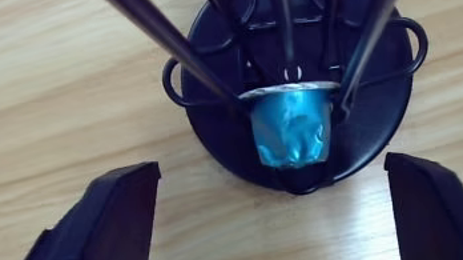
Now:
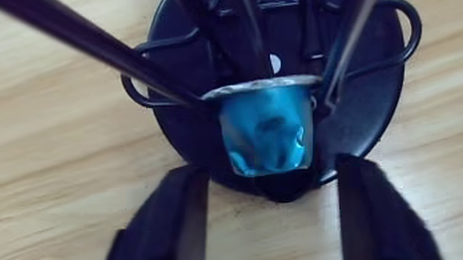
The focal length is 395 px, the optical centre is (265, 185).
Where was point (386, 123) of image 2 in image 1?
[395, 128]
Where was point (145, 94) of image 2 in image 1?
[181, 95]
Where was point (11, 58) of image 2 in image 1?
[60, 60]
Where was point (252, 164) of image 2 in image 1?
[277, 156]
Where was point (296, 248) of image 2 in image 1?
[308, 240]
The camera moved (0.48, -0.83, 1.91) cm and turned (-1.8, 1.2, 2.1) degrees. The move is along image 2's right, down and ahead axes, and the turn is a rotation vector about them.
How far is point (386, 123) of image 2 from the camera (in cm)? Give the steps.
In image 1: (395, 128)
Lens distortion: small
Without the rotation = (395, 128) rotated by (1.8, -1.2, -2.1) degrees = (384, 111)
Shift in y = 111 - 123 = -12 px
Pixels from centre = 111 - 185 = -74 px
Depth = (focal length * move down - pixels from centre * move ahead) / shift = (395 * (-0.83) - (-74) * 1.91) / (-12) = (-327.85 - (-141.34)) / (-12) = -186.51 / (-12) = 15.5 cm
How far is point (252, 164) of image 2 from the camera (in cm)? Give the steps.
In image 1: (277, 156)
Lens distortion: small
Without the rotation = (277, 156) rotated by (1.8, -1.2, -2.1) degrees = (267, 143)
Shift in y = 143 - 164 = -21 px
Pixels from centre = 143 - 185 = -42 px
Depth = (focal length * move down - pixels from centre * move ahead) / shift = (395 * (-0.83) - (-42) * 1.91) / (-21) = (-327.85 - (-80.22)) / (-21) = -247.63 / (-21) = 11.8 cm
